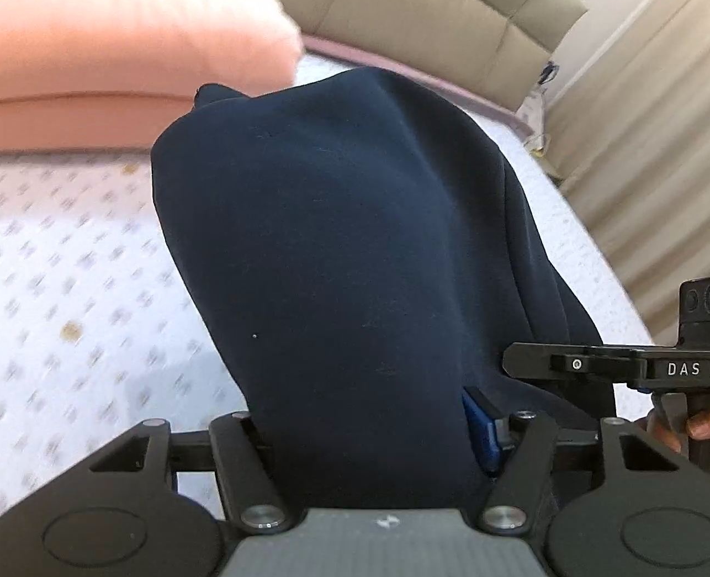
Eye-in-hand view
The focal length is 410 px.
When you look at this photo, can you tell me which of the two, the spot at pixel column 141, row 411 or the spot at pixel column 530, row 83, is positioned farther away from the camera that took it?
the spot at pixel column 530, row 83
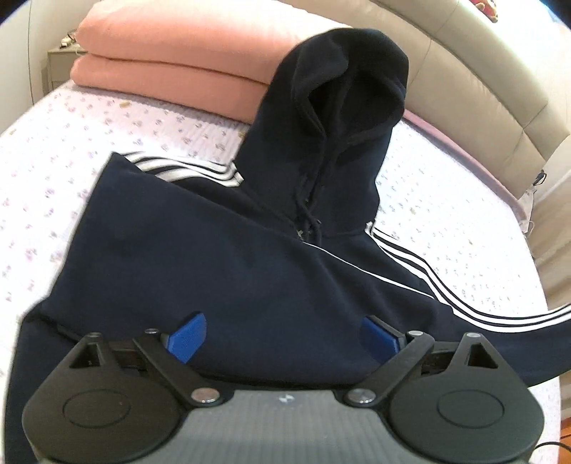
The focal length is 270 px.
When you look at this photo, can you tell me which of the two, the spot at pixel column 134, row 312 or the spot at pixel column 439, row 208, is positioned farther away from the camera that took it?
the spot at pixel column 439, row 208
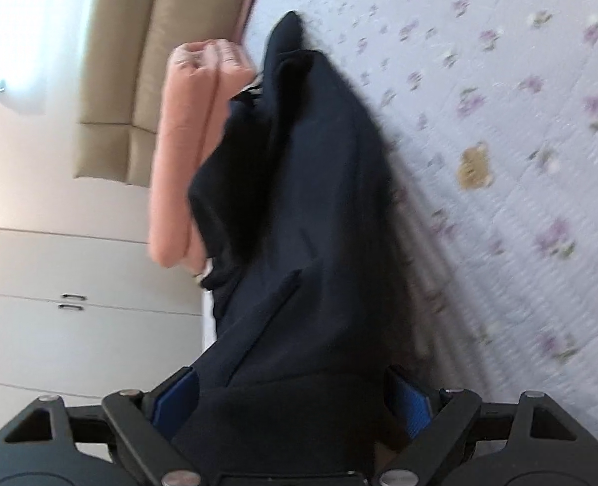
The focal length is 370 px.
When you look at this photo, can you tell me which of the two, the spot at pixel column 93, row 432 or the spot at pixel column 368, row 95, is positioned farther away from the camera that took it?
the spot at pixel column 368, row 95
